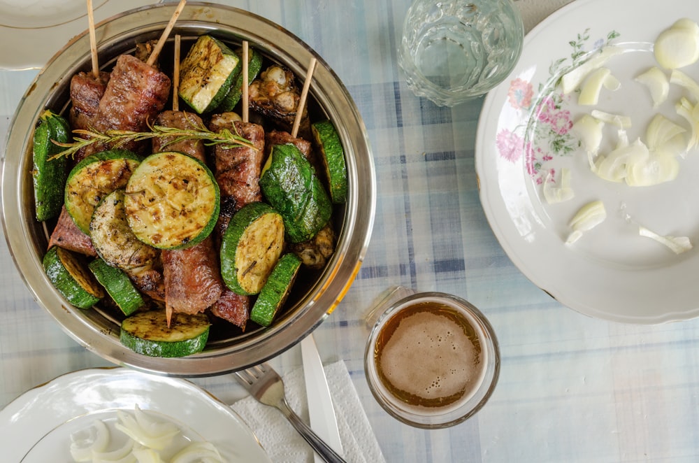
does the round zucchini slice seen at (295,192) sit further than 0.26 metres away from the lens yes
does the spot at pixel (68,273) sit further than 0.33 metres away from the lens yes
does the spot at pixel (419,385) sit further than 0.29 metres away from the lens yes
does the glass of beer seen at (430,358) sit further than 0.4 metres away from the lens yes
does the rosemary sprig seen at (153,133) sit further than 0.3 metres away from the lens yes
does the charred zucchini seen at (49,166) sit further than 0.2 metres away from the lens yes
